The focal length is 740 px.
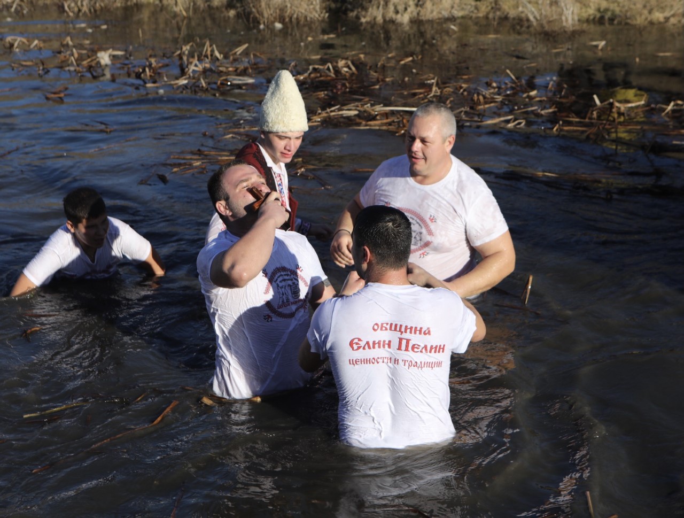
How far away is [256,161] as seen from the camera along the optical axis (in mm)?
5871

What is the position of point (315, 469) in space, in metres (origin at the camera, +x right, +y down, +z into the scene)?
(-0.16, 1.30, 4.60)

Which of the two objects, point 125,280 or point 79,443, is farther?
point 125,280

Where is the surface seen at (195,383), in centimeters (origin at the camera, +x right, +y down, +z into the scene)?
(-118, 100, 599)

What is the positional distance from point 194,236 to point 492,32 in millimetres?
14887

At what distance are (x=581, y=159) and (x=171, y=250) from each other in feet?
20.6

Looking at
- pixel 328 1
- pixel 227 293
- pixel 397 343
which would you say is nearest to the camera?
pixel 397 343

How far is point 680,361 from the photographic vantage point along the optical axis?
6023 millimetres

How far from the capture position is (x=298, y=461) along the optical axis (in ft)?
15.5

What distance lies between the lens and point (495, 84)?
15.2 meters

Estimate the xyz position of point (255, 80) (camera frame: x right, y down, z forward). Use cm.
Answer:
(-195, -403, 1678)

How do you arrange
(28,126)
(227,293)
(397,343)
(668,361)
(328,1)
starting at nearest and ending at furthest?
1. (397,343)
2. (227,293)
3. (668,361)
4. (28,126)
5. (328,1)

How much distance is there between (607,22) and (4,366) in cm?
2036

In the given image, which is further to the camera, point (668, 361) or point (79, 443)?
point (668, 361)

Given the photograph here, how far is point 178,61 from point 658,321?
1461 centimetres

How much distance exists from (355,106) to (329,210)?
4750 millimetres

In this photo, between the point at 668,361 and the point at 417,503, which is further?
the point at 668,361

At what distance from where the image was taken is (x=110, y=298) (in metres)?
7.77

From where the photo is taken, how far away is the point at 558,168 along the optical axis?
11.0m

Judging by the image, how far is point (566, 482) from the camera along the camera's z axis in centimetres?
454

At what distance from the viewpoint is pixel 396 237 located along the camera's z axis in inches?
156

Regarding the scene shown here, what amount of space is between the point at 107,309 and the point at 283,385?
3089 millimetres

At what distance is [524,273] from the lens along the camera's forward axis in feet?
26.4
